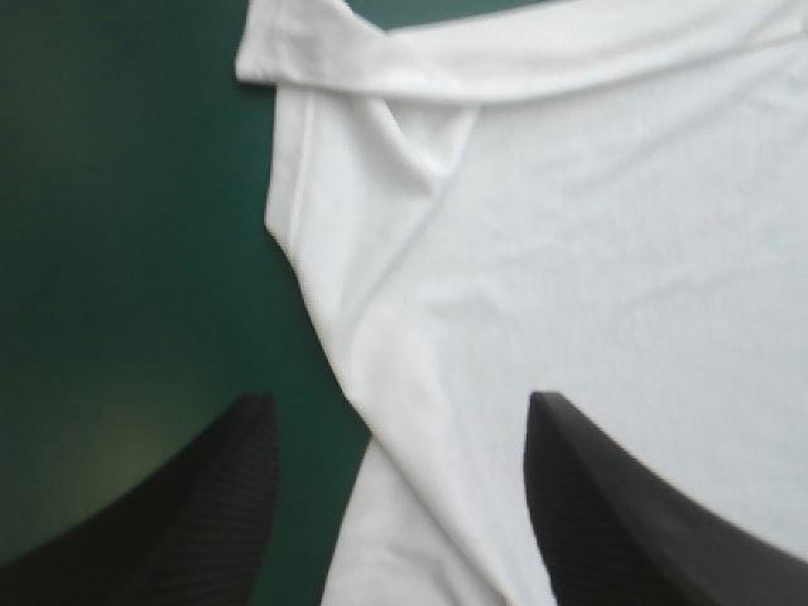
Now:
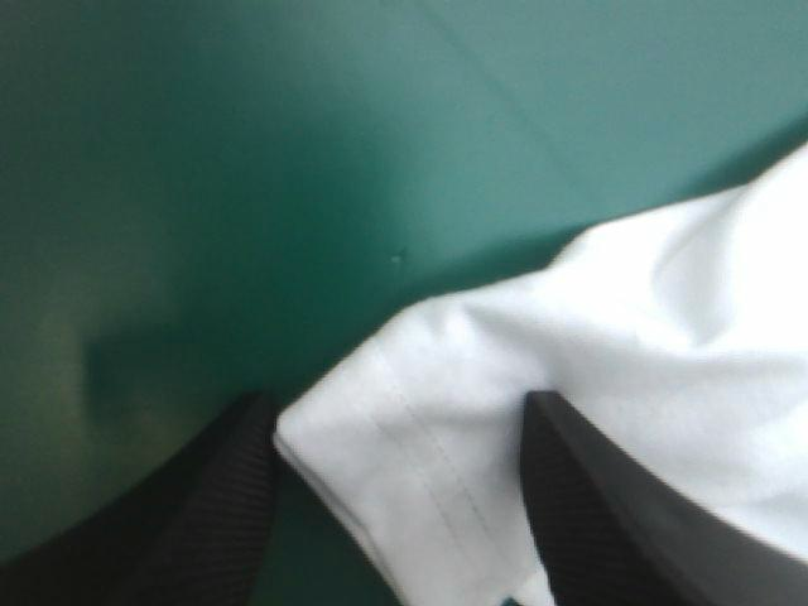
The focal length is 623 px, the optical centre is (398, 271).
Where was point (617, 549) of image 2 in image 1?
on the gripper
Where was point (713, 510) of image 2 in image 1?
[453, 246]
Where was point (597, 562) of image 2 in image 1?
on the gripper
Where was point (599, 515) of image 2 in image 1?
on the gripper
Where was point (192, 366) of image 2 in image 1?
[257, 186]
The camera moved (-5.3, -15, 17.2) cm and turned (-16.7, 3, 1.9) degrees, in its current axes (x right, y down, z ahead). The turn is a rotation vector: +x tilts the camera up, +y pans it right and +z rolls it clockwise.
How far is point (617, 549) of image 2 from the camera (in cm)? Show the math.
Same point in image 1: it moves with the camera, so can't triangulate
Depth by eye ≈ 7.5 cm
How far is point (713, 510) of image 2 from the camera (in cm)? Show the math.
Same point in image 1: (453, 246)
Lens distortion: small
With the camera's turn undone = (453, 246) rotated by (16.7, -3, -1.9) degrees = (418, 56)
Parallax in y = 56 - 510 = -454 px
Pixels from centre = 56 - 271 = -215 px
Depth = (focal length · move down - pixels from centre · move ahead) / parallax = (623 · (-15) - (-215) · 17.2) / (-454) = (-9345 - (-3698)) / (-454) = -5647 / (-454) = 12.4 cm
